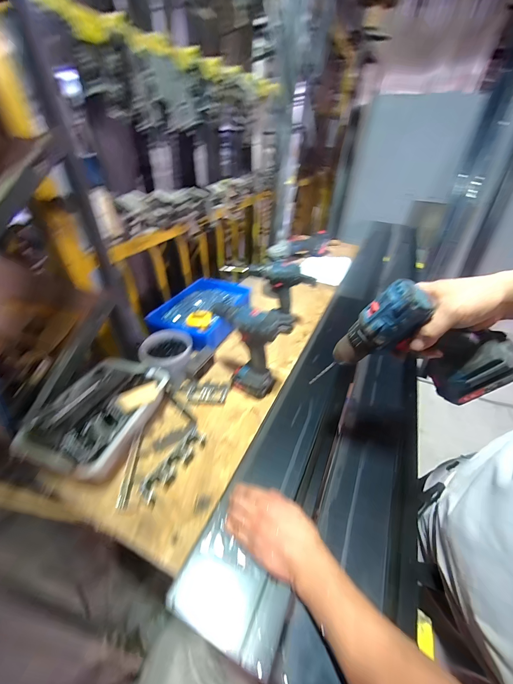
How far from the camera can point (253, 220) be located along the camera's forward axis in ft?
6.518

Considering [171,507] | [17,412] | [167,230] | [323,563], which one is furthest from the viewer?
[167,230]

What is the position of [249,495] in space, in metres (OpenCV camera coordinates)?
(-0.011, 0.241, 0.412)

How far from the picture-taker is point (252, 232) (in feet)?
6.707

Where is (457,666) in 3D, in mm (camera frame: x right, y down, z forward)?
(271, 437, 354)

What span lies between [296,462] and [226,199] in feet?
3.575

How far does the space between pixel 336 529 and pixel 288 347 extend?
46.0cm

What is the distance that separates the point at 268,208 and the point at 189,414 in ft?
5.909

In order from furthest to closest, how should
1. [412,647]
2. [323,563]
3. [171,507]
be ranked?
[171,507] > [323,563] > [412,647]

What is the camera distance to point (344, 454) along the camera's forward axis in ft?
1.787

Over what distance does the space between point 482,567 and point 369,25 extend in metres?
2.805

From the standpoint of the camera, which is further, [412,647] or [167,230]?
[167,230]

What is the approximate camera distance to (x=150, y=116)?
0.641m

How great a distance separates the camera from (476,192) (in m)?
1.737

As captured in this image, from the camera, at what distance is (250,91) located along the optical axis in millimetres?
1078

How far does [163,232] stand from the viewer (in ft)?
2.865

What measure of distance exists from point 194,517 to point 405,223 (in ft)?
8.608

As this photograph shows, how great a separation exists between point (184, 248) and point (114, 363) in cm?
59.9

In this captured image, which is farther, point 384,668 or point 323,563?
point 323,563

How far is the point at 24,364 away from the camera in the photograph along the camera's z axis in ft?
1.690

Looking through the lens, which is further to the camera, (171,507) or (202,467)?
(202,467)

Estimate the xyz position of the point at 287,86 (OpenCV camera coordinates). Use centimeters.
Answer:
(12.8, -105.4, 108.4)

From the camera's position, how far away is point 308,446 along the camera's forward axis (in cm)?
56.1
